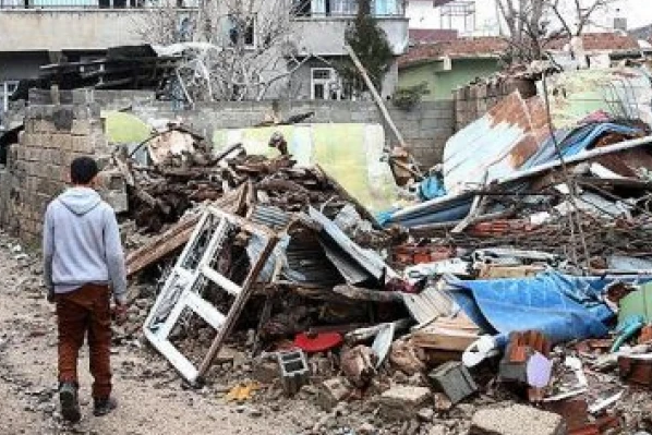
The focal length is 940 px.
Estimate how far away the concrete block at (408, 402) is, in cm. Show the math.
Edges: (377, 400), (431, 402)
Actual size ≈ 33.0 cm
Size in pixels = √((431 − 377)² + (402 − 400)²) = 54 px
Depth = focal length × actual size ÷ size in pixels = 940 × 33.0 ÷ 54 = 574.4 cm
